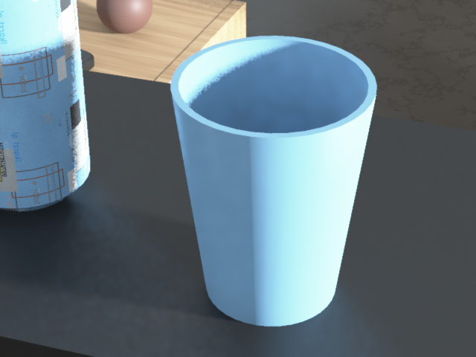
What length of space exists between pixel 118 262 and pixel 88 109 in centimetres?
12.8

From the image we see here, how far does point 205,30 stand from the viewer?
872 millimetres

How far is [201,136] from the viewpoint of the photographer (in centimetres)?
43.0

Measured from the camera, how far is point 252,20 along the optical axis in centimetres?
370.1

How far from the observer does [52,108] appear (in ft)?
1.692

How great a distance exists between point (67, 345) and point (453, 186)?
0.196m

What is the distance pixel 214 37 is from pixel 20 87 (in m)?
0.377

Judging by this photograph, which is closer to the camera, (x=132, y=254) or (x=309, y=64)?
(x=309, y=64)

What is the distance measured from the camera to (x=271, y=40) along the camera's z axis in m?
0.477

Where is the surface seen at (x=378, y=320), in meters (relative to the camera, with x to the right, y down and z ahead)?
(0.055, 0.056, 0.481)

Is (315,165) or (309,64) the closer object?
(315,165)

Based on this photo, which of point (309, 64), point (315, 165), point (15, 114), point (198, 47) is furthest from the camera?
point (198, 47)

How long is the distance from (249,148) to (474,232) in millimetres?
150

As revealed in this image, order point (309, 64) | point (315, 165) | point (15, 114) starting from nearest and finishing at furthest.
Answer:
point (315, 165)
point (309, 64)
point (15, 114)

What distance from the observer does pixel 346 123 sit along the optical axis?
1.393 ft

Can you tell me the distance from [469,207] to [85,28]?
0.412 metres

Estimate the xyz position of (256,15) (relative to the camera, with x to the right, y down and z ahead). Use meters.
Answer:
(0.058, -0.498, 3.730)

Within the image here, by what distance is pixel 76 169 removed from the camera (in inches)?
21.35

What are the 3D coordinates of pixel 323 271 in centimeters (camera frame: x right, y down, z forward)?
(3.3, 3.6, 47.0)

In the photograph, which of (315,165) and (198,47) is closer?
(315,165)

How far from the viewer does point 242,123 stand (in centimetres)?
49.1

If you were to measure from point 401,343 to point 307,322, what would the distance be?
3.8 cm

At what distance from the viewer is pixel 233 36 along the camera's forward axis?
902mm
